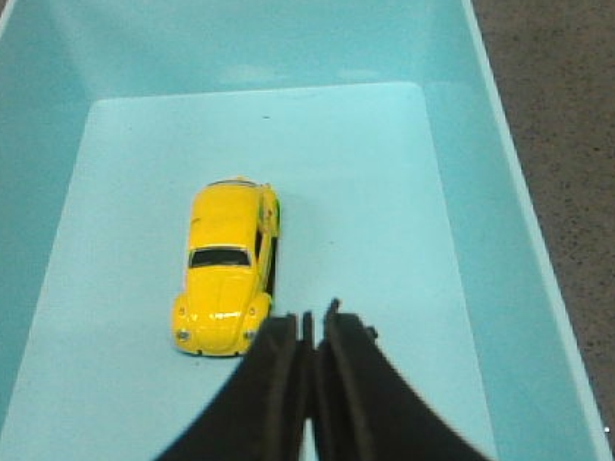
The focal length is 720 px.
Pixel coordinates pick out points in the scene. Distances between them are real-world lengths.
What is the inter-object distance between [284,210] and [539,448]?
199 mm

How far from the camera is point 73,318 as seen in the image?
37.4cm

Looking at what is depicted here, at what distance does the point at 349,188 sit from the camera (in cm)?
42.0

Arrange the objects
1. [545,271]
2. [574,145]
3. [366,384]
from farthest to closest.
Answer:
[574,145] > [545,271] > [366,384]

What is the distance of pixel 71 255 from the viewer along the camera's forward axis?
15.76 inches

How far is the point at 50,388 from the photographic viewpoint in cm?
34.9

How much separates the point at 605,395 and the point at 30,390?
26.8 cm

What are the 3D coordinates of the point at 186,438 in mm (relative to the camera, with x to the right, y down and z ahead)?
(-13, 23, 81)

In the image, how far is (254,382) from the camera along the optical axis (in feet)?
0.314

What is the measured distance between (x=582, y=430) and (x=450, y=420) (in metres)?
0.112

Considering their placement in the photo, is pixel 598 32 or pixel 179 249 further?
pixel 598 32

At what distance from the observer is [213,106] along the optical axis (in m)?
0.473

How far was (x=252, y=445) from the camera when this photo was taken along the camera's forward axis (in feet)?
0.258

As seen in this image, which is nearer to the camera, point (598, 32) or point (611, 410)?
point (611, 410)

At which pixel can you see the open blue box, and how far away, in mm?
[485, 141], 321 mm

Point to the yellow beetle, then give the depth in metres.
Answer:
[226,265], 0.347 metres

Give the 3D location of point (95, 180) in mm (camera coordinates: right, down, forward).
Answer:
(-128, -30, 436)

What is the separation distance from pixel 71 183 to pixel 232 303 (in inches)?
6.13

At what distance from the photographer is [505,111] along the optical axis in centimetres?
45.8
